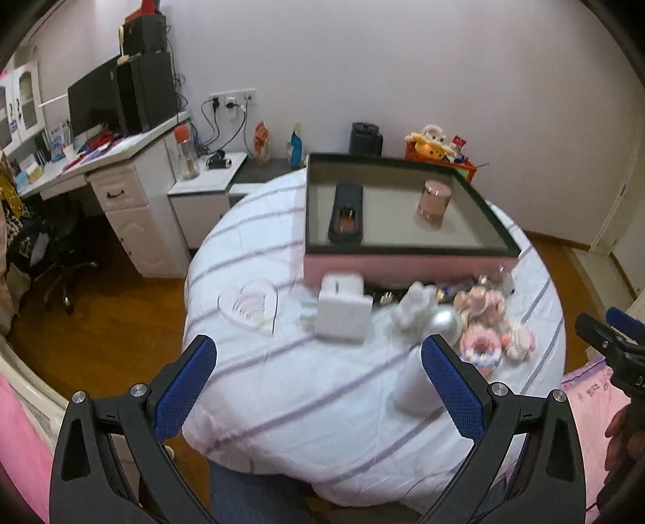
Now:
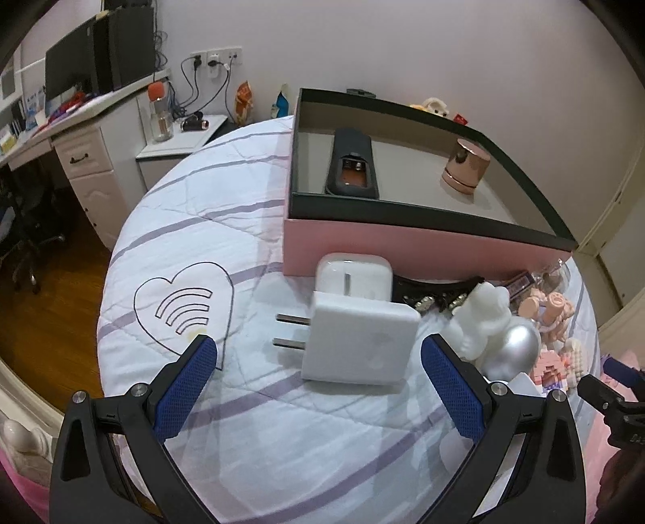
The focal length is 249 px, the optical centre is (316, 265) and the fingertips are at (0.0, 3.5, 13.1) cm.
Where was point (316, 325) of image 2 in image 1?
[319, 305]
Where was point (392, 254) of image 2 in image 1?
[367, 270]
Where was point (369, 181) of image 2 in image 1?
[356, 226]
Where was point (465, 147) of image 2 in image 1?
[430, 189]
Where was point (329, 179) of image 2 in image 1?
[330, 227]
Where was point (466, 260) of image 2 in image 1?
[422, 271]
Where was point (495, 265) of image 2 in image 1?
[445, 273]
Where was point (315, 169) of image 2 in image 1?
[321, 219]
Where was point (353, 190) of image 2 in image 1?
[345, 232]
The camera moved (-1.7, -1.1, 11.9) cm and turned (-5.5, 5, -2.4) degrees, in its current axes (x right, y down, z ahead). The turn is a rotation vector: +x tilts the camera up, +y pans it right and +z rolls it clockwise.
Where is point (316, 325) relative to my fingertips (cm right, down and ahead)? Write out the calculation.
Match in image 1: (319, 305)
Lens distortion: small
Without the rotation = (319, 305) rotated by (5.5, -5, 2.4) degrees = (296, 280)
Shift in y = 280 - 325 = -45 px
Pixels from centre = 280 - 265 = 15 px
Depth = (focal length × move down - pixels from centre × move ahead) / shift = (249 × (-1.1) - 15 × 11.9) / (-45) = (-273.9 - 178.5) / (-45) = -452.4 / (-45) = 10.1 cm
Right of the camera = (x - centre x) × depth / focal length = (316 - 316) × 10.1 / 249 = 0.0 cm
Down from the camera = (y - centre y) × depth / focal length = (325 - 265) × 10.1 / 249 = 2.4 cm
From the fingertips = (right, down, depth) - fingertips = (0.0, 2.4, 10.1) - (0.0, 3.5, 13.1) = (0.0, -1.1, -3.0) cm
Would closing now pinch that exact spot? maybe
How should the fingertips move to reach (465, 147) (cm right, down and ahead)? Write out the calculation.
Match in image 1: (430, 189)
Lens distortion: too large to triangulate
Depth ≈ 21.1 cm
Right of the camera ≈ 16.0 cm
Down from the camera ≈ -12.6 cm
From the fingertips = (right, down, depth) - fingertips = (16.0, -12.6, 21.1) - (0.0, 3.5, 13.1) = (16.0, -16.1, 8.0) cm
Would closing now pinch that exact spot? no
